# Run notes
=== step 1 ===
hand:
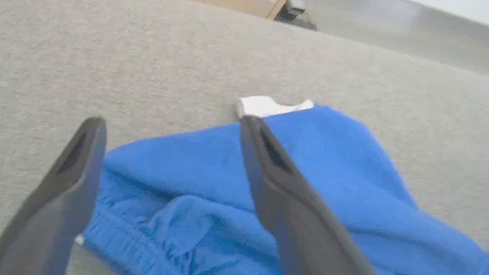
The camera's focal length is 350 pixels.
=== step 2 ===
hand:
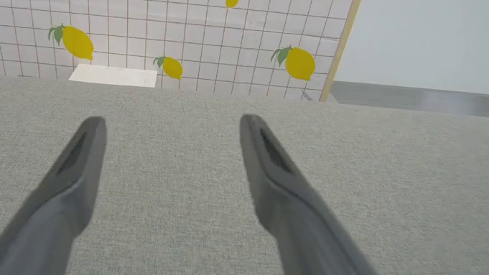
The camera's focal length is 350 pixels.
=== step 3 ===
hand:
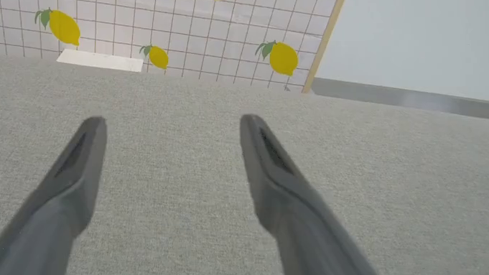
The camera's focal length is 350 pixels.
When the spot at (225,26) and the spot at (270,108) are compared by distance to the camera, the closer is the spot at (270,108).
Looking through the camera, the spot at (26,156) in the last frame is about 24.7 cm away.
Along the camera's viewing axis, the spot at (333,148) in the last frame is 36.7 cm out.
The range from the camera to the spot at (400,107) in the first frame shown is 35.8 cm.
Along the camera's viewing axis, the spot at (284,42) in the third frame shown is 93.5 cm out.
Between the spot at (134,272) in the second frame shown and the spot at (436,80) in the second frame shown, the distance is 127.5 cm.
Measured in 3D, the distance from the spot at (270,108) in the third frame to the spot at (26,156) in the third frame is 25.9 cm.
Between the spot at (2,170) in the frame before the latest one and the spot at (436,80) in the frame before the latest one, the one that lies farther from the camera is the spot at (436,80) in the frame before the latest one.
